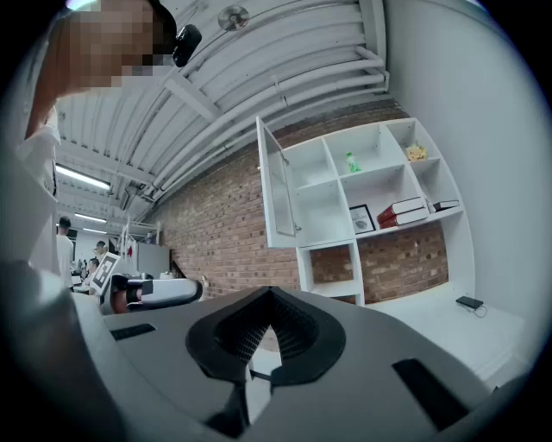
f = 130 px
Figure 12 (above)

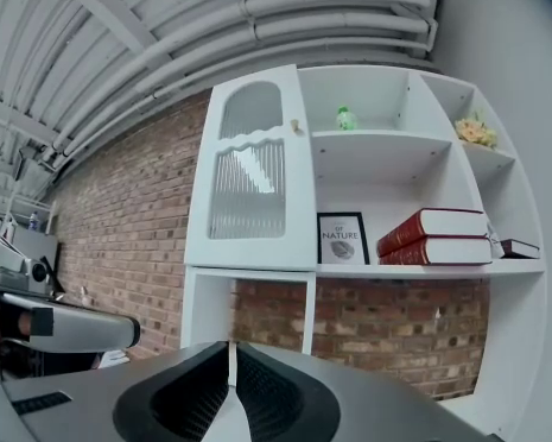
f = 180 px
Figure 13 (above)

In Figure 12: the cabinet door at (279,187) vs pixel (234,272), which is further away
Pixel (234,272).
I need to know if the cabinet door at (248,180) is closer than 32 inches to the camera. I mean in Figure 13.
Yes.
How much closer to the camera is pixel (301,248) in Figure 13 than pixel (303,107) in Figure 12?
26 inches.
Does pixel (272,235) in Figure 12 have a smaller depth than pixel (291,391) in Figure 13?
No.
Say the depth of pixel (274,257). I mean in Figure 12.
40 inches.
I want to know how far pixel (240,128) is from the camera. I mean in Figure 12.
45 inches.
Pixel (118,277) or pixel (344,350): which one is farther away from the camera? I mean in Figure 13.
Pixel (118,277).
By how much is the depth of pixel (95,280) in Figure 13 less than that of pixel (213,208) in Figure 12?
25 inches.
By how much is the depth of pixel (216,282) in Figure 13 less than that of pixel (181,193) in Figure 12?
56 inches.
